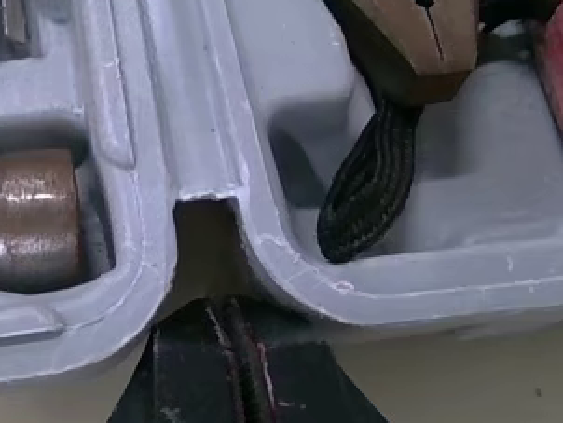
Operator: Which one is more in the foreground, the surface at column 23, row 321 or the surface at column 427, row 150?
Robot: the surface at column 23, row 321
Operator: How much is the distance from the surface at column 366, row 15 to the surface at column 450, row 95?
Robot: about 1.6 cm
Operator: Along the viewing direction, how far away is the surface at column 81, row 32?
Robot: about 9.3 cm
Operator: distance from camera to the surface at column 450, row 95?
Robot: about 10.6 cm
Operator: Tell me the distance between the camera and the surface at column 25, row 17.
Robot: about 9.7 cm
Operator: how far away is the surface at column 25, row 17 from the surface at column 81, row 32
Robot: about 1.1 cm
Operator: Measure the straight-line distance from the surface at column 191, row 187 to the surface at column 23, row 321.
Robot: about 2.5 cm
